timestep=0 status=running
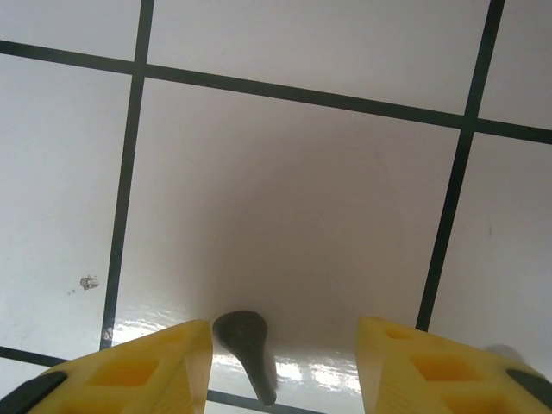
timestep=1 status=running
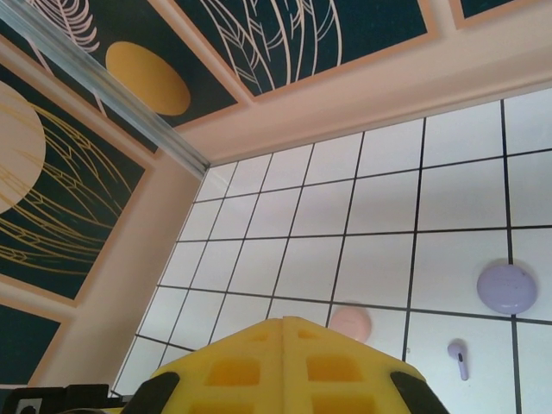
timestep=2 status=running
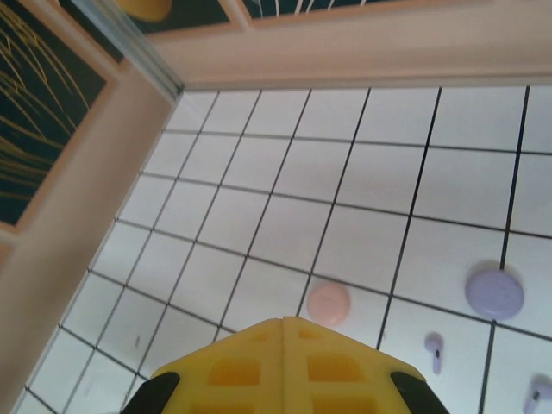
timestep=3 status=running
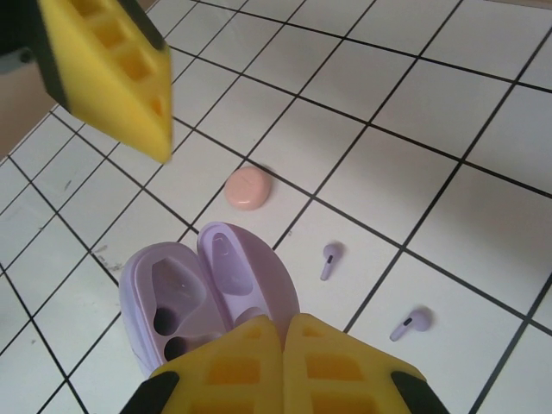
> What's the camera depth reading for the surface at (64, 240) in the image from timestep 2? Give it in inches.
24.4 in, roughly.
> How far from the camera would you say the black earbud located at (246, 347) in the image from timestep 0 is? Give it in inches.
Depth: 4.0 in.
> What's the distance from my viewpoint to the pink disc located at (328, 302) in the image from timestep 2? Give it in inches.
Close to 15.3 in.
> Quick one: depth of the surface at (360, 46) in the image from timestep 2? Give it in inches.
About 19.6 in.
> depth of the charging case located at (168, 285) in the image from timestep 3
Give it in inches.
The charging case located at (168, 285) in the image from timestep 3 sits about 3.7 in away.
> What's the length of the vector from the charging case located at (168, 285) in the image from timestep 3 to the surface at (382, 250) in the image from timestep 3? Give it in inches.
Roughly 9.5 in.
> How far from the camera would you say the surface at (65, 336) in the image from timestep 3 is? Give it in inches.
Depth: 14.7 in.
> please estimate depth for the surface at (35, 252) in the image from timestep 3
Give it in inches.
Somewhere near 17.6 in.
